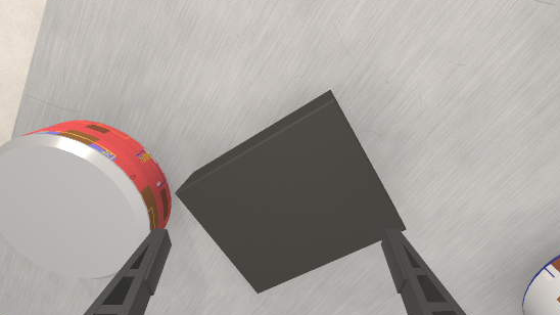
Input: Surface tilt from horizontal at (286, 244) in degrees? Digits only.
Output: 0
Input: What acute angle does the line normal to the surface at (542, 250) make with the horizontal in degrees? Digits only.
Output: 90
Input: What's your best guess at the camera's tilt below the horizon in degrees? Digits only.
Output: 69
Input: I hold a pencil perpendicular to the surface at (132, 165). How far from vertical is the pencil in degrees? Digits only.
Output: 90
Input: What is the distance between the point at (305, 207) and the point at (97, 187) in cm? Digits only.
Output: 10
